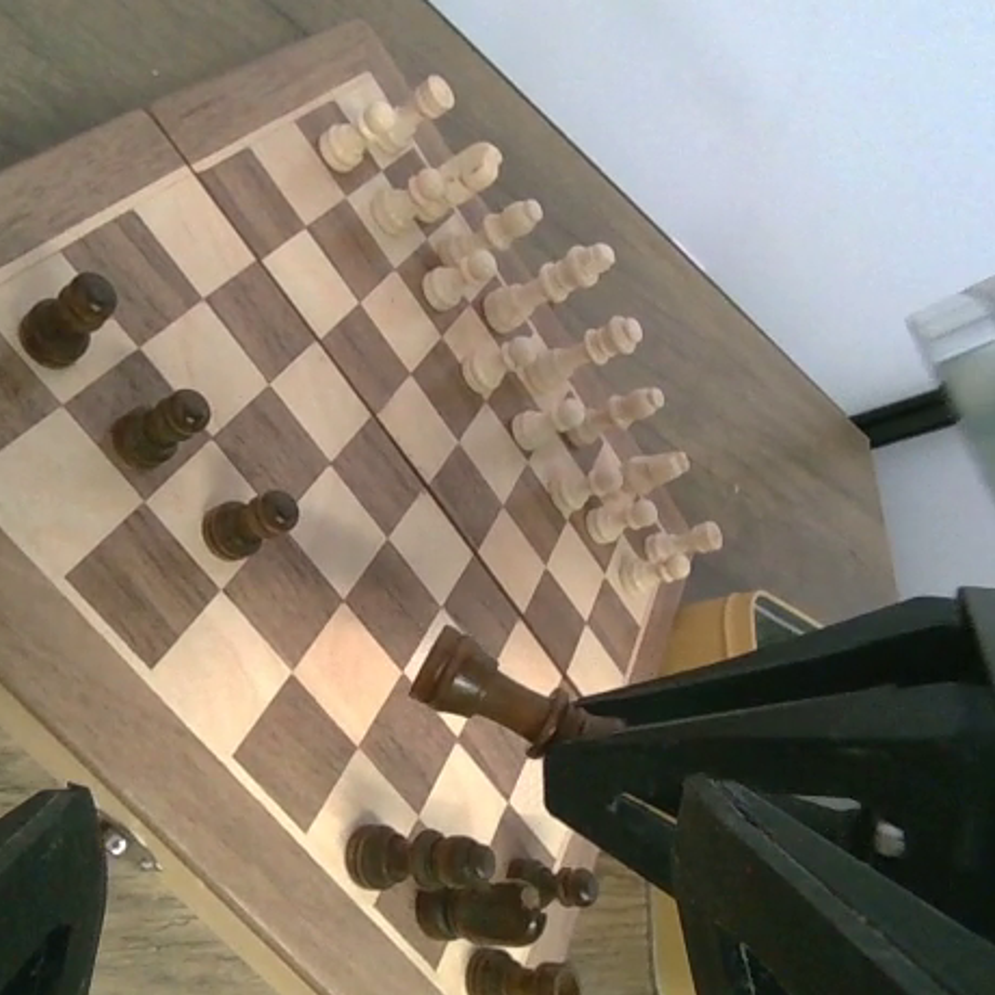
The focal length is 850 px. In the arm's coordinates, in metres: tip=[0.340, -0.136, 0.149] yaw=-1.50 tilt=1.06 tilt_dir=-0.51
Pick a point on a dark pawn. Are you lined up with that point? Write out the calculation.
Dark pawn: pixel (57, 329)
Where the gripper would land if lowered vertically: (2, 850)
Error right in the image ≈ -0.012 m, ignoring height (the point only appears right of the landing spot because of the viewpoint)
Error up in the image ≈ 0.113 m
Image right, in the arm's axes = (cos(yaw), sin(yaw)) = (cos(-1.50), sin(-1.50)) = (0.071, -0.997)
Image up, in the arm's axes = (-sin(yaw), cos(yaw)) = (0.997, 0.071)
Move = error right × image right + error up × image up = -0.012 × (0.071, -0.997) + 0.113 × (0.997, 0.071) = (0.112, 0.020) m
Goal = tip + move = (0.340, -0.136) + (0.112, 0.020) = (0.452, -0.116) m
Length of the move = √(0.112² + 0.020²) = 0.114 m
Lined up (within 0.02 m)? 0.114 ≥ 0.02, so no
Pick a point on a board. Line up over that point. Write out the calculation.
Board: pixel (230, 708)
Where the gripper would land if lowered vertically: (2, 850)
Error right in the image ≈ 0.052 m
Error up in the image ≈ 0.035 m
Image right, in the arm's axes = (cos(yaw), sin(yaw)) = (cos(-1.50), sin(-1.50)) = (0.071, -0.997)
Image up, in the arm's axes = (-sin(yaw), cos(yaw)) = (0.997, 0.071)
Move = error right × image right + error up × image up = 0.052 × (0.071, -0.997) + 0.035 × (0.997, 0.071) = (0.039, -0.049) m
Goal = tip + move = (0.340, -0.136) + (0.039, -0.049) = (0.379, -0.185) m
Length of the move = √(0.039² + (-0.049)²) = 0.063 m
Lined up before the move (within 0.02 m)? 0.063 ≥ 0.02, so no
